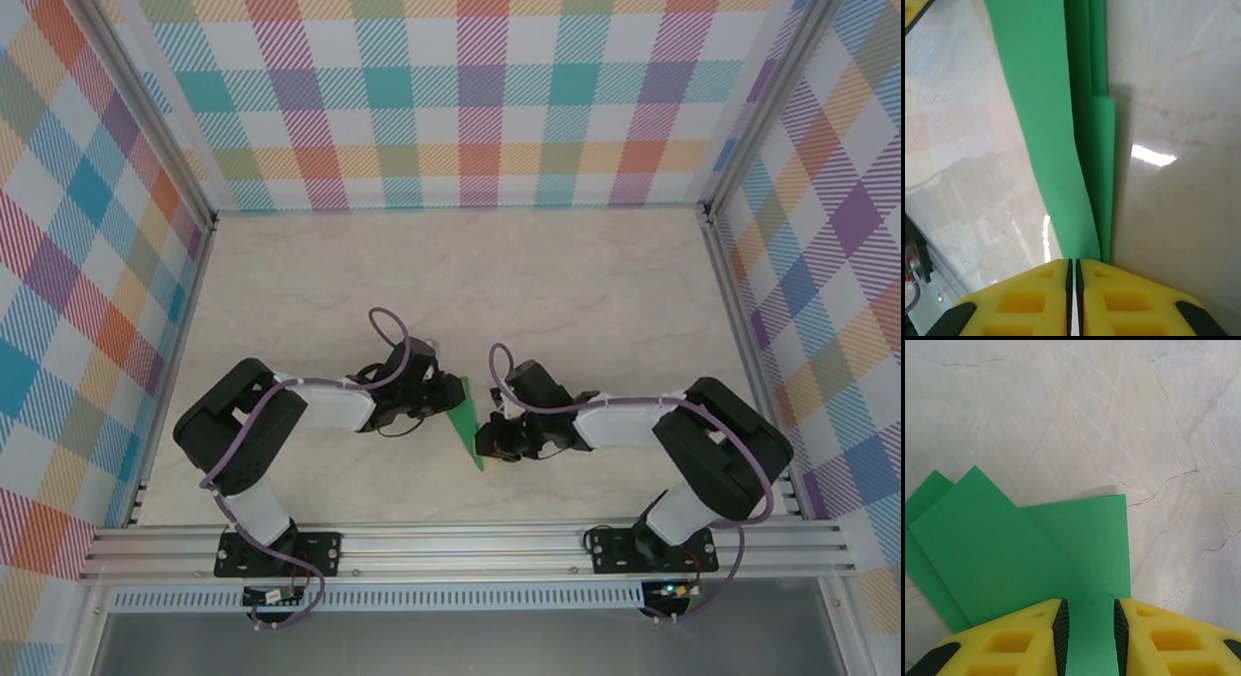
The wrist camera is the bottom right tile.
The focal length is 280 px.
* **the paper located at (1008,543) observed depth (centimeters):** 8.2
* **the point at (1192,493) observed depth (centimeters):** 14.0
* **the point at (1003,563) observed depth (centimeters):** 8.2
